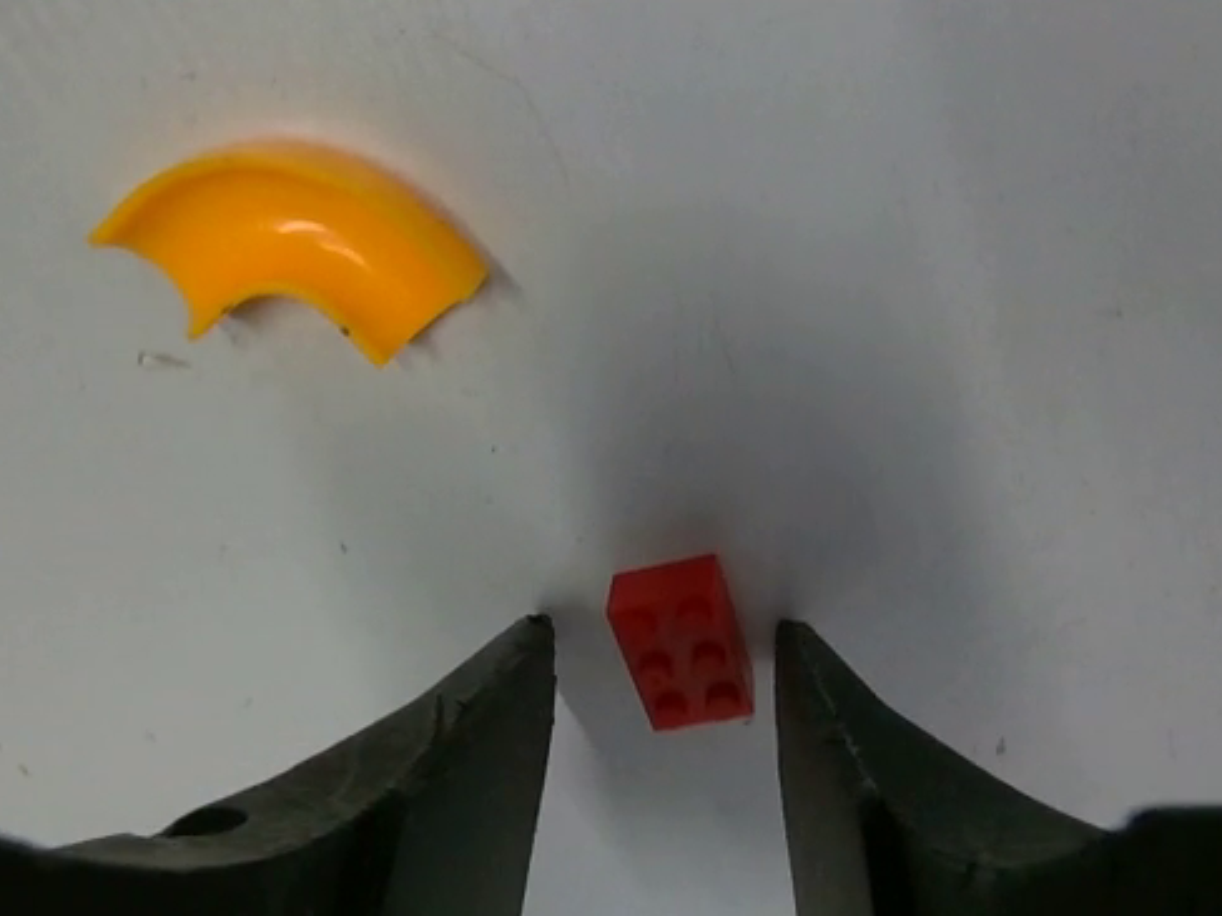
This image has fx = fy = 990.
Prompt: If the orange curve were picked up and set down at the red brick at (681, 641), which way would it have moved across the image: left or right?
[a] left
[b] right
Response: b

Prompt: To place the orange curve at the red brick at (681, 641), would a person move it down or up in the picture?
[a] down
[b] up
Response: a

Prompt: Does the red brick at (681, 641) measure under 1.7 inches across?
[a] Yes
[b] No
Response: a

